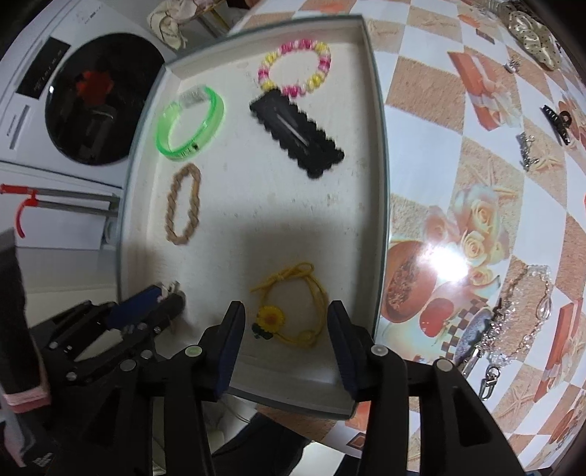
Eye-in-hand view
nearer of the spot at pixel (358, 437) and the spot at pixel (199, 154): the spot at pixel (358, 437)
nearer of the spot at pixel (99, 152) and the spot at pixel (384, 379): the spot at pixel (384, 379)
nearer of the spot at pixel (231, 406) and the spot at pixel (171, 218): the spot at pixel (171, 218)
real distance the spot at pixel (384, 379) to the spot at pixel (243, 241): 12.4 cm
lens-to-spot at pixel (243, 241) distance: 15.8 cm
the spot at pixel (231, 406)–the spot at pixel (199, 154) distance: 99.3 cm
